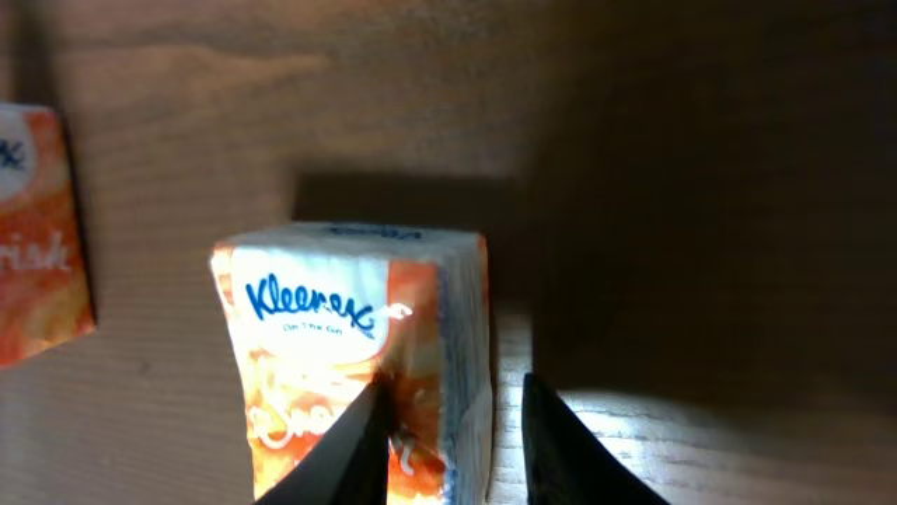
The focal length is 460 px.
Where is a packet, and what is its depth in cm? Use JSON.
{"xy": [353, 299], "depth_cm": 8.6}
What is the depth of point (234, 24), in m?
0.107
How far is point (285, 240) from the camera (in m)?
0.096
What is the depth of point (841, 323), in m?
0.078
